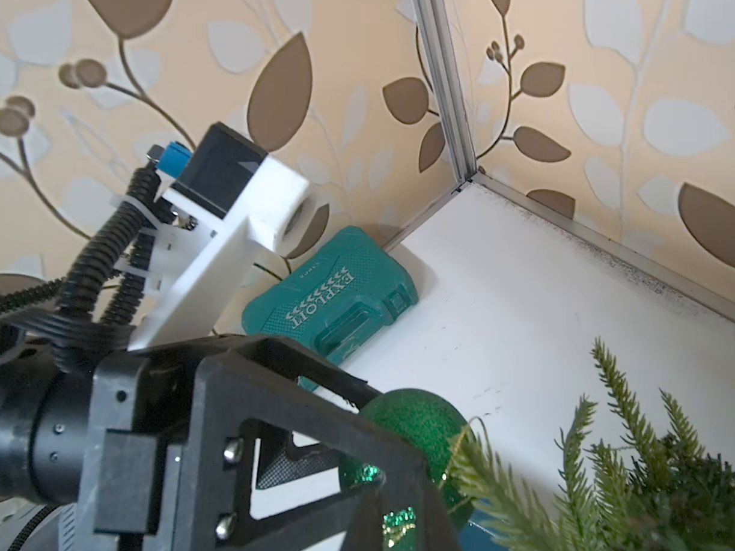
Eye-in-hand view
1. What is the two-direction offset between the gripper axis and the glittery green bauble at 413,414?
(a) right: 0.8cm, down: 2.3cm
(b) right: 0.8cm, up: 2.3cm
(a)
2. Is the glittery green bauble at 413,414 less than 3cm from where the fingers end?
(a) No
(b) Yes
(a)
